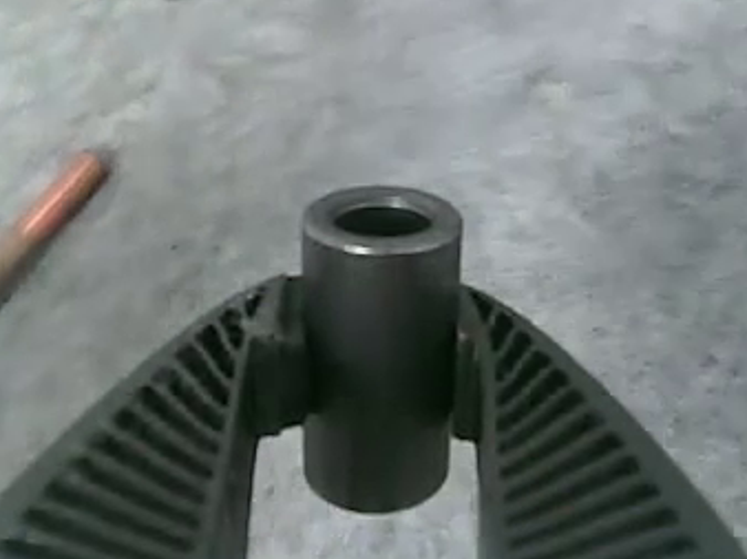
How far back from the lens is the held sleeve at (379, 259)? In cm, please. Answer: around 11.6 cm
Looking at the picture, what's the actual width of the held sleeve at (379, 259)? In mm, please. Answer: around 17 mm
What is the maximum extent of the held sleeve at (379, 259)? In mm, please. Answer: around 42 mm
